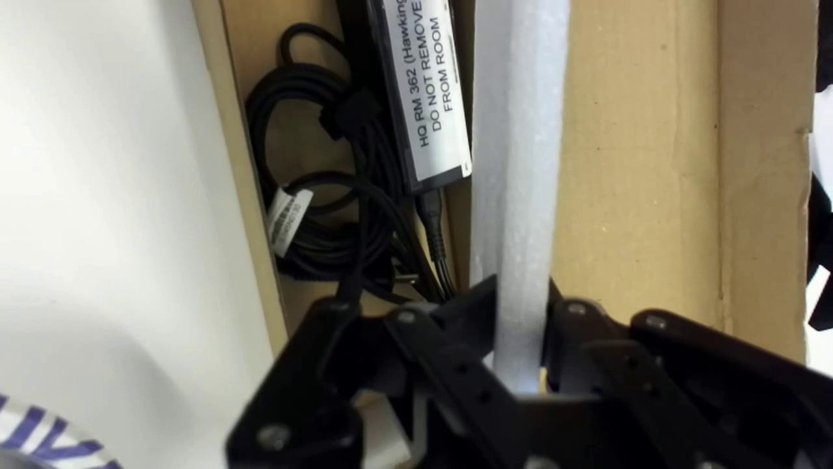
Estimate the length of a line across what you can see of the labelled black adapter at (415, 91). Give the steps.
Physical size ≈ 3.4 cm
Edges: (388, 97), (460, 84)
Apparent size = sqrt((460 - 388)^2 + (97 - 84)^2) = 73 px
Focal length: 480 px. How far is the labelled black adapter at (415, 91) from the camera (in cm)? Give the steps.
Distance = focal length * physical size / apparent size = 480 * 3.4 / 73 = 22.4 cm
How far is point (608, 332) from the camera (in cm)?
11.7
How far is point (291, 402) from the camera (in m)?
0.091
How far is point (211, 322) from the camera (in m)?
0.215
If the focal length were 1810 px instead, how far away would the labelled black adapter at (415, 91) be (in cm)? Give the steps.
Distance = focal length * physical size / apparent size = 1810 * 3.4 / 73 = 84.3 cm
